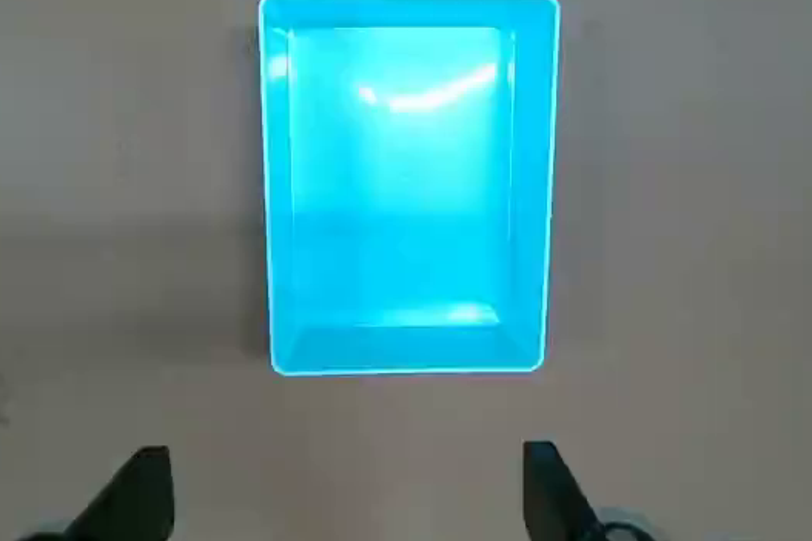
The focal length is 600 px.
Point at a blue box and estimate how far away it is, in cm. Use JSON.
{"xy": [407, 182], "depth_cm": 59.4}
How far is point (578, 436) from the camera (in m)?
0.650
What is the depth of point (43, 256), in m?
0.595
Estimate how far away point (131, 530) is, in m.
0.116
